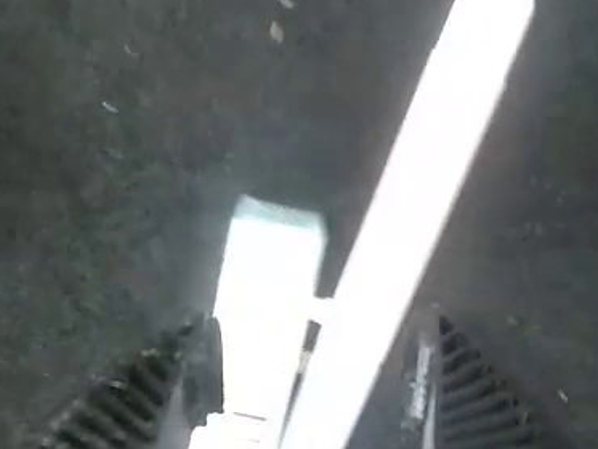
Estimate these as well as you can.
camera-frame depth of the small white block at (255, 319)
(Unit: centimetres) 13.5
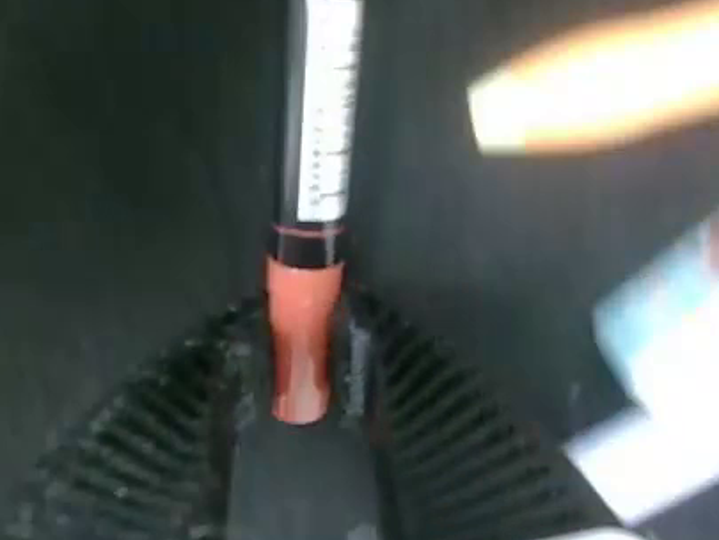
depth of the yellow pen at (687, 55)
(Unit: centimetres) 10.5
